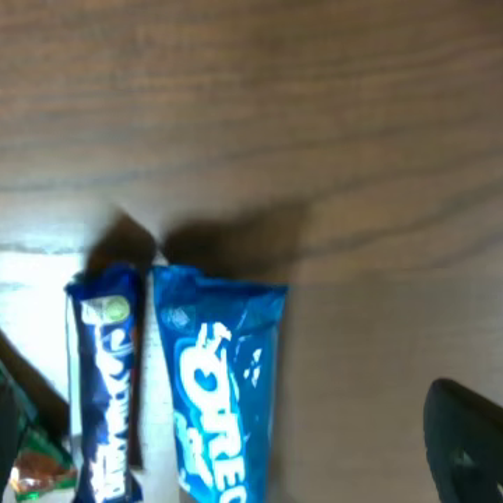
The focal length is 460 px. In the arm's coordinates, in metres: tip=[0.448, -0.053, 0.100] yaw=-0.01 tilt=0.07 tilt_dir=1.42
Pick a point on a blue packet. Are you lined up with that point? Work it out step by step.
Blue packet: at (104, 295)
Where the gripper would land: (212, 240)
Offset right in the image ≈ -0.045 m
Offset up in the image ≈ -0.017 m
Image right, in the arm's axes = (cos(yaw), sin(yaw)) = (cos(-0.01), sin(-0.01)) = (1.000, -0.010)
Image up, in the arm's axes = (-sin(yaw), cos(yaw)) = (0.010, 1.000)
Move = offset right * image right + offset up * image up = -0.045 * (1.000, -0.010) + (-0.017) * (0.010, 1.000) = (-0.045, -0.017) m
New position = tip + move = (0.448, -0.053) + (-0.045, -0.017) = (0.403, -0.070) m
Length of the move = sqrt((-0.045)^2 + (-0.017)^2) = 0.048 m
Lined up (within 0.02 m)? 0.048 >= 0.02, so no
